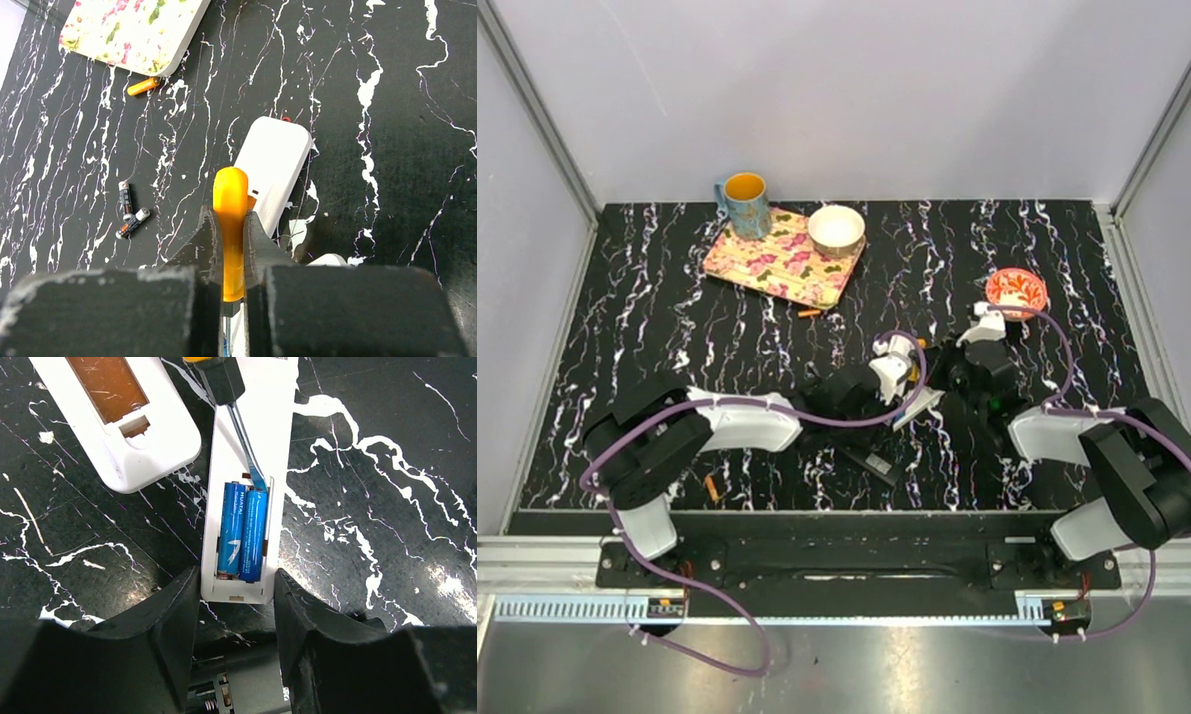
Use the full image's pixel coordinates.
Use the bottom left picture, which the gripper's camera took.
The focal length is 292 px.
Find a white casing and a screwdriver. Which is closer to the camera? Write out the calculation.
White casing: pixel (160, 439), depth ≈ 12.5 cm
Screwdriver: pixel (224, 380), depth ≈ 9.9 cm
Compare the depths: 9.9 < 12.5
Closer to the camera: screwdriver
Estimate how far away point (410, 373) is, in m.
0.16
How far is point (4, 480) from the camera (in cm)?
13.5
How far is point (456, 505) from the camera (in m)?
0.17
